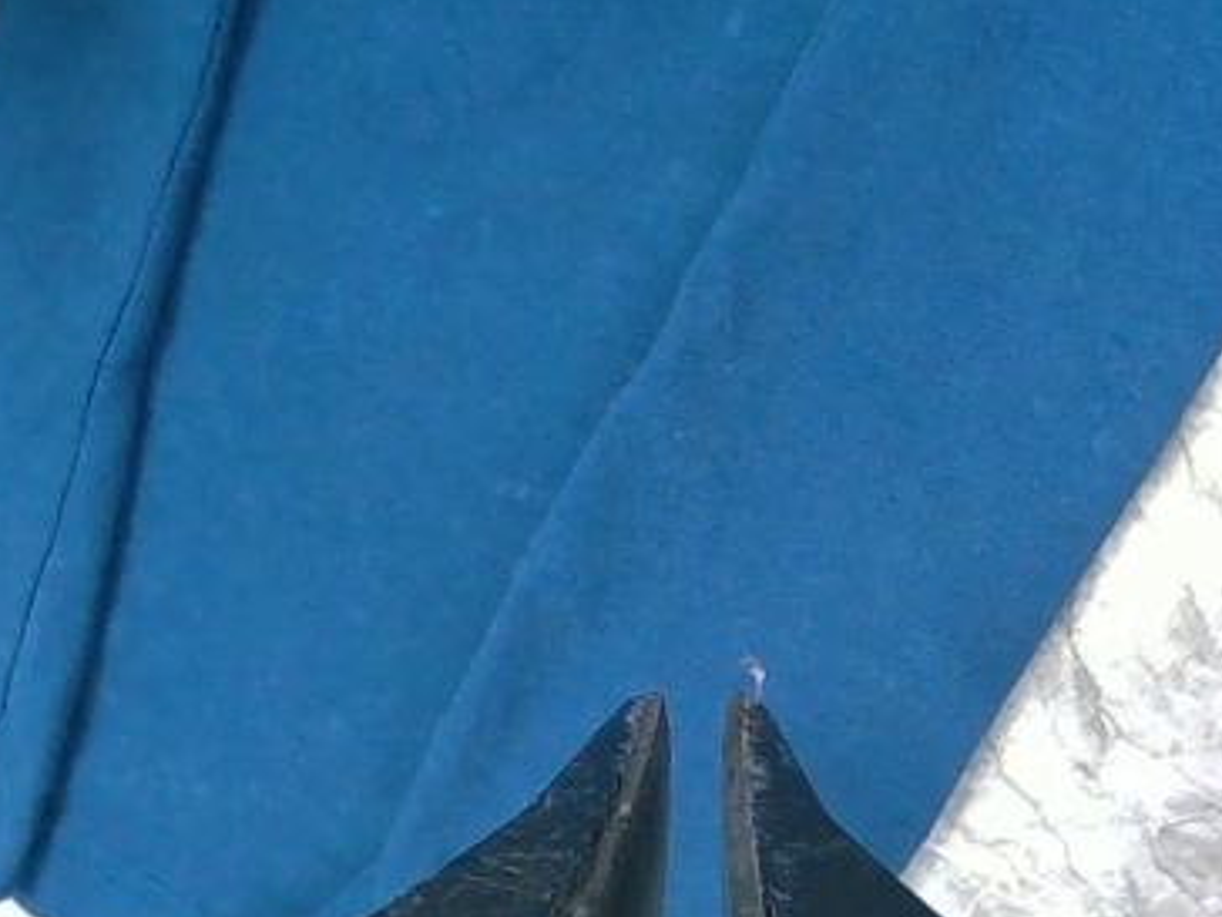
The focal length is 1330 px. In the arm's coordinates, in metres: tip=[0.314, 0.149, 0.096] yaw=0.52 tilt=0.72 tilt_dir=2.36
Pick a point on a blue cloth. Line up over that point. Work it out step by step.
Blue cloth: at (515, 253)
Going straight down, the gripper lands at: (824, 591)
Offset right in the image ≈ -0.054 m
Offset up in the image ≈ 0.057 m
Image right, in the arm's axes = (cos(yaw), sin(yaw)) = (cos(0.52), sin(0.52)) = (0.868, 0.497)
Image up, in the arm's axes = (-sin(yaw), cos(yaw)) = (-0.497, 0.868)
Move = offset right × image right + offset up × image up = -0.054 × (0.868, 0.497) + 0.057 × (-0.497, 0.868) = (-0.075, 0.023) m
New position = tip + move = (0.314, 0.149) + (-0.075, 0.023) = (0.239, 0.172) m
Length of the move = √((-0.075)² + 0.023²) = 0.078 m
Lined up before moving (within 0.02 m)? 0.078 ≥ 0.02, so no
